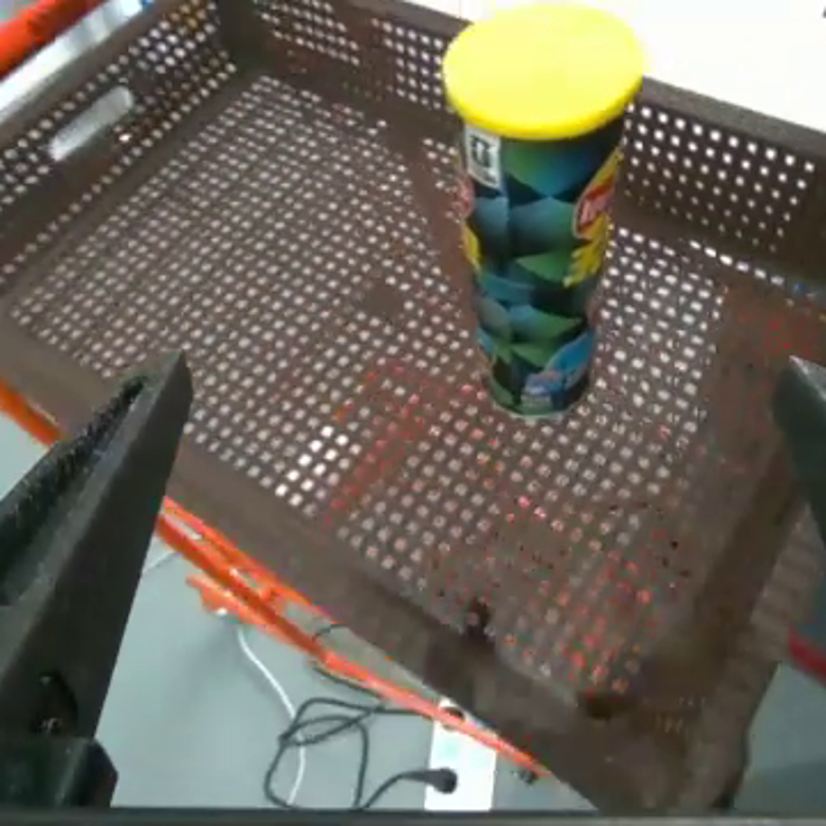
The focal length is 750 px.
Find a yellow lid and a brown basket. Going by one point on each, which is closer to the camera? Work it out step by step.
Yellow lid: at (547, 60), depth ≈ 25.1 cm
Brown basket: at (542, 554), depth ≈ 37.4 cm
Comparison: 25.1 < 37.4
Answer: yellow lid
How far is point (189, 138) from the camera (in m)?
0.527
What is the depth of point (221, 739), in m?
1.014
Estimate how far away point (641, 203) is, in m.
0.452
